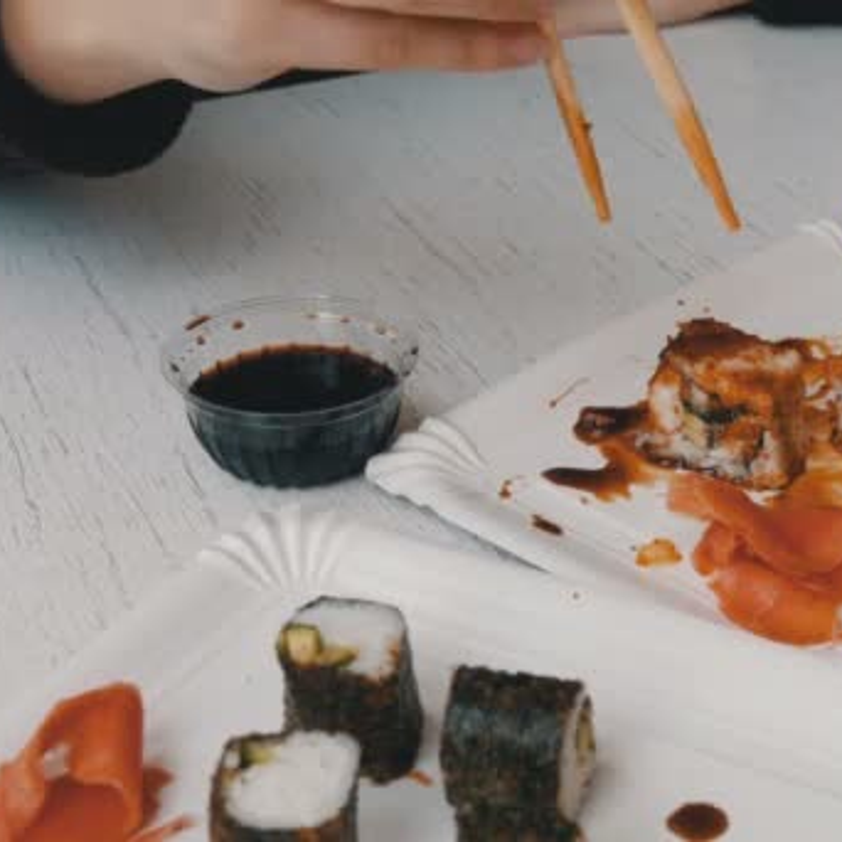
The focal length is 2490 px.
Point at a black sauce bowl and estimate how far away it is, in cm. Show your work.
Position in the image: (291, 429)
Edge pixels: (168, 380), (402, 392)
Span in the image = √((402 - 168)² + (392 - 380)²) = 234 px
Real span ≈ 5.7 cm
Depth = focal length · real span / span in the image = 2490 · 5.7 / 234 = 60.7 cm
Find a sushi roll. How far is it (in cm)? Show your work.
Position in the image: (353, 680)
Edge pixels: (311, 604), (407, 771)
Span in the image = √((407 - 311)² + (771 - 604)²) = 193 px
Real span ≈ 3.9 cm
Depth = focal length · real span / span in the image = 2490 · 3.9 / 193 = 50.3 cm
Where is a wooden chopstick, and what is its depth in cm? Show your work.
Position in the image: (574, 121)
Edge pixels: (545, 23), (606, 220)
Span in the image = √((606 - 545)² + (220 - 23)²) = 206 px
Real span ≈ 5.0 cm
Depth = focal length · real span / span in the image = 2490 · 5.0 / 206 = 60.4 cm
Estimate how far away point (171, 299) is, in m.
0.700
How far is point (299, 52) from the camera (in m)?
0.589
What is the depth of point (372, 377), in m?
0.615
